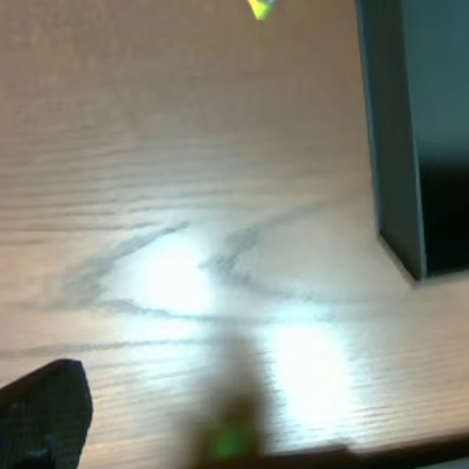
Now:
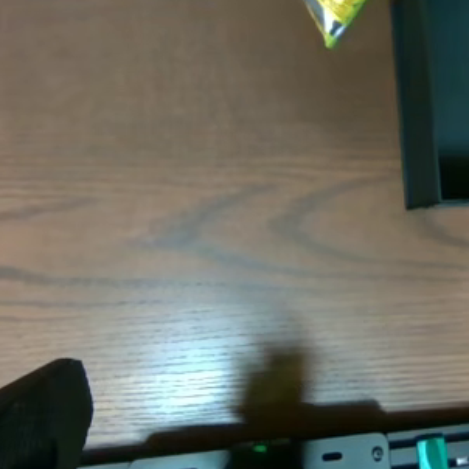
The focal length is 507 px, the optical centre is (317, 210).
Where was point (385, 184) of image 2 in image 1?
[351, 205]
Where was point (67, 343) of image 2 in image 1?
out of view
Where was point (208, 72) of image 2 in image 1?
[85, 66]
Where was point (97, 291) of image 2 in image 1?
out of view
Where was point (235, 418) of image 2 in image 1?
out of view
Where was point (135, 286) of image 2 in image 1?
[40, 355]
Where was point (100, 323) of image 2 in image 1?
hidden
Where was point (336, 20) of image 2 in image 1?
out of view
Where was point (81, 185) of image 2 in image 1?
out of view
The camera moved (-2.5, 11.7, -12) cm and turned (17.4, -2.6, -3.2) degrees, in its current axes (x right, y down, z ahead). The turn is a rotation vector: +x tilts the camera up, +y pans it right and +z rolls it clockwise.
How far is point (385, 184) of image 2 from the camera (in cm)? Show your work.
Same point in image 1: (351, 205)
Lens distortion: small
Corrected for the turn = (351, 205) rotated by (-17.4, 2.6, 3.2) degrees = (372, 366)
Shift in y = 366 − 184 = 182 px
Pixels from centre = 366 − 210 = 156 px
Depth = (focal length × move down − pixels from centre × move ahead) ÷ shift = (507 × 11.7 − 156 × (-12)) ÷ 182 = (5931.9 − (-1872)) ÷ 182 = 7803.9 ÷ 182 = 42.9 cm
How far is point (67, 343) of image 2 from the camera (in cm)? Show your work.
Same point in image 1: out of view, so can't triangulate
Depth ≈ 40.7 cm
